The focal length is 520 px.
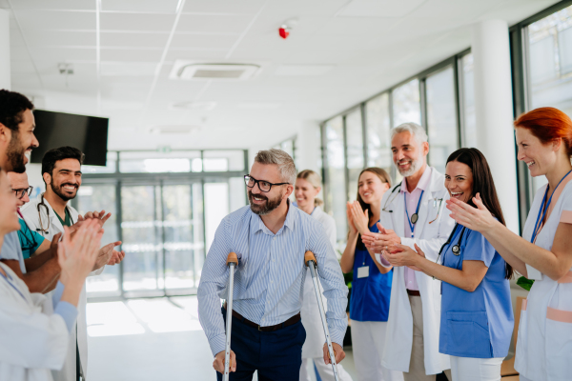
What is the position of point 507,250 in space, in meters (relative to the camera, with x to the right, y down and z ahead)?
(0.97, 0.26, 2.29)

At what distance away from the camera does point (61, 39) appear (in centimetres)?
540

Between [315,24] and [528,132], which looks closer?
[528,132]

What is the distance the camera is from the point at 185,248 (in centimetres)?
1258

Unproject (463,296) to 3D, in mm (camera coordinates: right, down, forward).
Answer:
(887, 530, 2600)

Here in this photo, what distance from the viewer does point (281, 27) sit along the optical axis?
17.4ft

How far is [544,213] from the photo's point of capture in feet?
7.66

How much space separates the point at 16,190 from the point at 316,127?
8886mm

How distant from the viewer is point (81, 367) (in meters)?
3.38

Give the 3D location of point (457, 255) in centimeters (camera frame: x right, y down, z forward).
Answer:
(88, 34, 268)

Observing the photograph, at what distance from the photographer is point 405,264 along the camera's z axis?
278 cm

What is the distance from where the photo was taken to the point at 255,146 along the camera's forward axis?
14.5 metres

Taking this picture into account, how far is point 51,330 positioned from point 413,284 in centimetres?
229

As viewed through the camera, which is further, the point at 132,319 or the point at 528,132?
the point at 132,319

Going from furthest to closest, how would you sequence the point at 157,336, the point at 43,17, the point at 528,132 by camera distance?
the point at 157,336 → the point at 43,17 → the point at 528,132

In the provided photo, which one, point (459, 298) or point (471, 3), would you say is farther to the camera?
point (471, 3)

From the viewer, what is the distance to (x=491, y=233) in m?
2.22

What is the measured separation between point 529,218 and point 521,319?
47 cm

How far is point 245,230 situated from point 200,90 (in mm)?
5502

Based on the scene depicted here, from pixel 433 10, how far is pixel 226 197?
889 cm

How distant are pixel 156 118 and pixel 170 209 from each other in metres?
3.17

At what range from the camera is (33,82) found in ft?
23.2

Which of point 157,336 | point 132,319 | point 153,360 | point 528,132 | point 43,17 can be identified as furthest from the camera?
point 132,319
